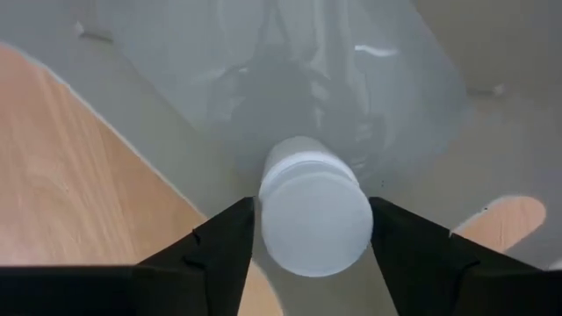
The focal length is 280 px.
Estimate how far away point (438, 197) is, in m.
0.170
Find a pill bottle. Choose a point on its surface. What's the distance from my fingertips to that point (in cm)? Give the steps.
Where the fingertips would meet: at (309, 207), depth ≈ 10.9 cm
Pill bottle: at (314, 206), depth ≈ 9.2 cm
Forward = object depth − fingertip depth = 9.2 − 10.9 = -1.7 cm
Right of the fingertips ≈ 0.0 cm
Down from the fingertips ≈ -0.3 cm
Total distance = √(forward² + right² + down²) = √((-1.7)² + 0.0² + (-0.3)²) = 1.7 cm
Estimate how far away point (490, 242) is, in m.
0.178
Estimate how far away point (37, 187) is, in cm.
16.6
